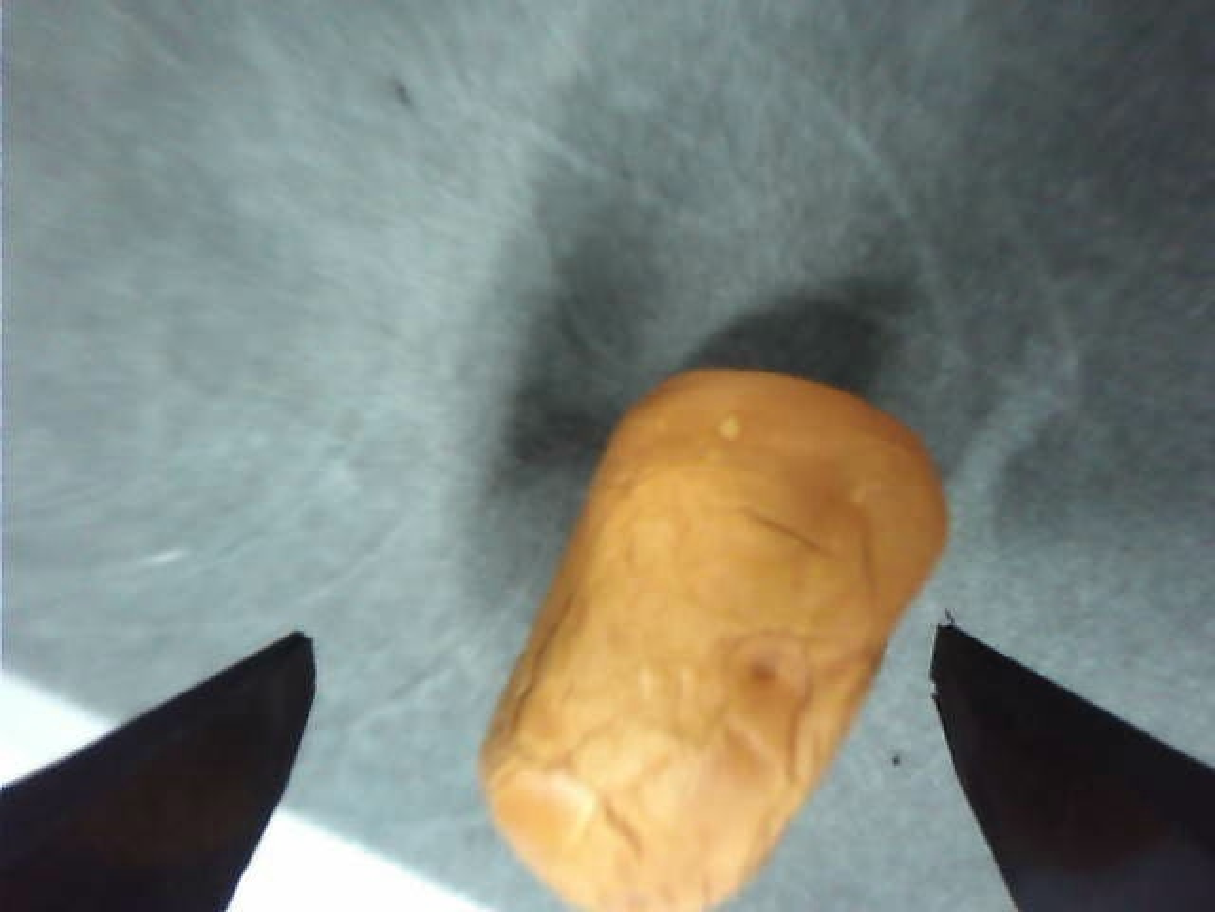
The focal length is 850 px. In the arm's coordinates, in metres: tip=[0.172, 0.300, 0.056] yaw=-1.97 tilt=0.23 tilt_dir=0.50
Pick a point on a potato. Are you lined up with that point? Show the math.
Potato: pixel (720, 645)
Going straight down, the gripper lands at: (629, 659)
Error right in the picture ~ 0.014 m
Error up in the picture ~ 0.009 m
Picture right, in the arm's axes = (cos(yaw), sin(yaw)) = (cos(-1.97), sin(-1.97)) = (-0.389, -0.921)
Picture up, in the arm's axes = (-sin(yaw), cos(yaw)) = (0.921, -0.389)
Move = error right * picture right + error up * picture up = 0.014 * (-0.389, -0.921) + 0.009 * (0.921, -0.389) = (0.003, -0.016) m
Goal = tip + move = (0.172, 0.300) + (0.003, -0.016) = (0.175, 0.284) m
Length of the move = sqrt(0.003**2 + (-0.016)**2) = 0.016 m
Lined up (within 0.02 m)? 0.016 < 0.02, so yes
